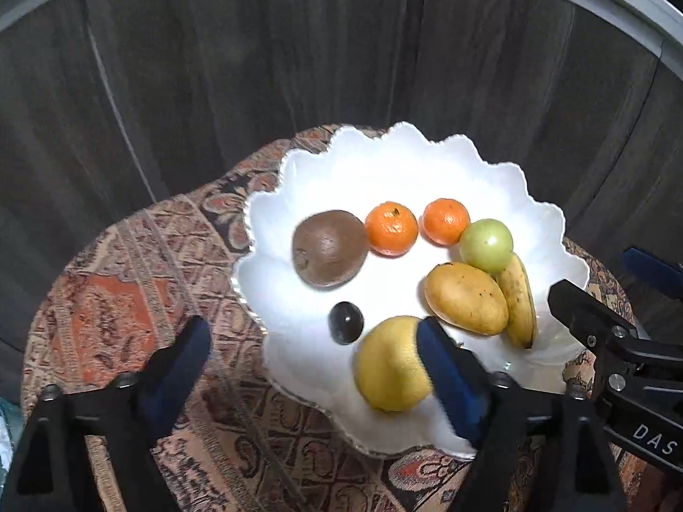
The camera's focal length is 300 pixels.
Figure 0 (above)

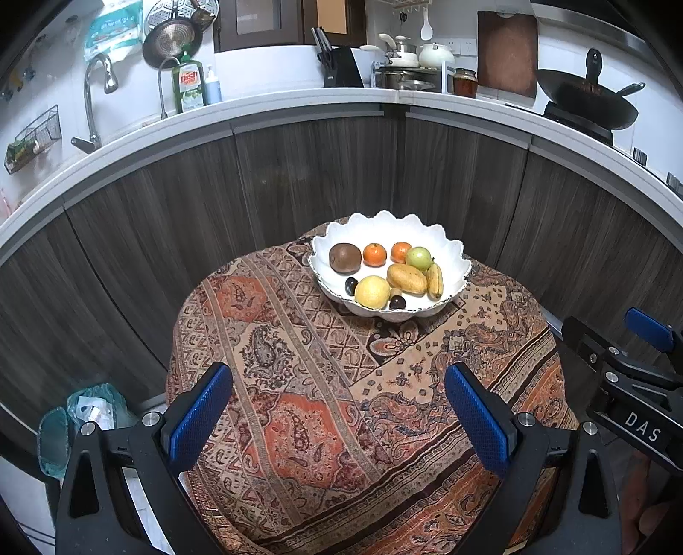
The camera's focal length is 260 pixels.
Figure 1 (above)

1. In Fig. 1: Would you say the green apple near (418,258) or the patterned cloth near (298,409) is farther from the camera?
the green apple
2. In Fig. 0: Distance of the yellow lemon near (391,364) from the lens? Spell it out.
one hundred fifty-four millimetres
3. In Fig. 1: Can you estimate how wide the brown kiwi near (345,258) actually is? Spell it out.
fifty-nine millimetres
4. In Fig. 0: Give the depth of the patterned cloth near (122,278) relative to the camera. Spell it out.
two hundred forty-seven millimetres
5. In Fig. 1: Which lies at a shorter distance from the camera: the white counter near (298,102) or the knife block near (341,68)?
the white counter
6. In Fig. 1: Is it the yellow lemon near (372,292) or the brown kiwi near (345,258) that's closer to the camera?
the yellow lemon
